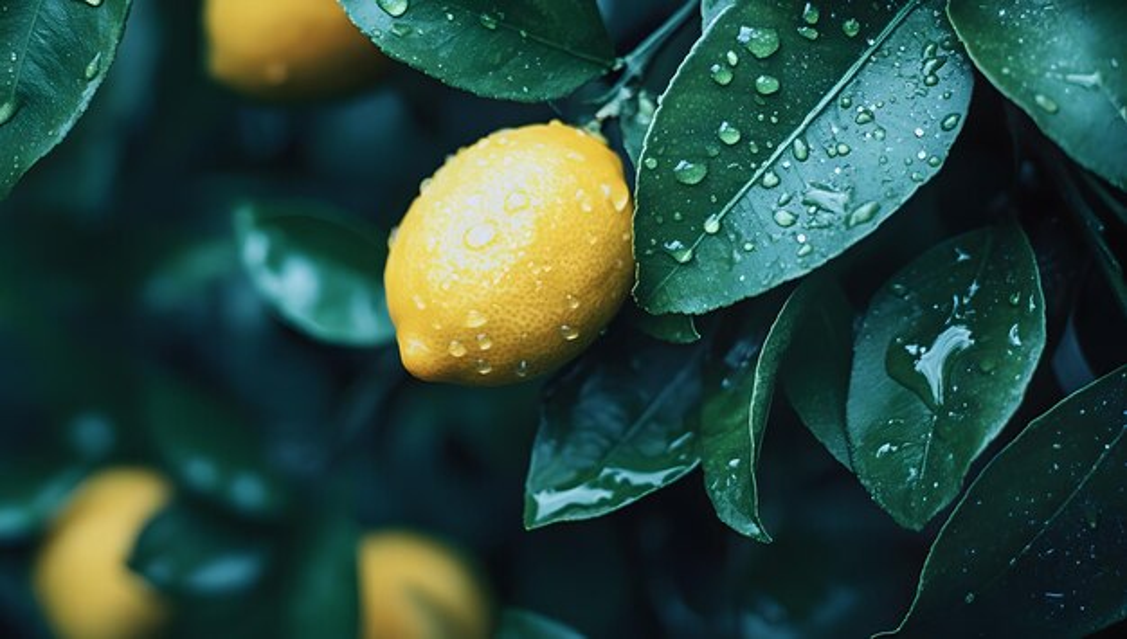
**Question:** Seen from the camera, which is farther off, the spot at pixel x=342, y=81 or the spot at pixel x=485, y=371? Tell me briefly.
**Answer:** Probably the spot at pixel x=342, y=81.

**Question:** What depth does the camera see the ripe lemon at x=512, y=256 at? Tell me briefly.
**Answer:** I'd say 0.484 m.

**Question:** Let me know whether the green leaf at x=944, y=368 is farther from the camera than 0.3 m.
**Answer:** yep

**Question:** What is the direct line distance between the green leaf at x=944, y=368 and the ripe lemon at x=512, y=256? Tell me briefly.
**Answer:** Estimated: 0.113 m.

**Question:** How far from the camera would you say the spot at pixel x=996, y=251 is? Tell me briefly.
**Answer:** 0.506 m.

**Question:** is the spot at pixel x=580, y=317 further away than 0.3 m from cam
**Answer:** yep

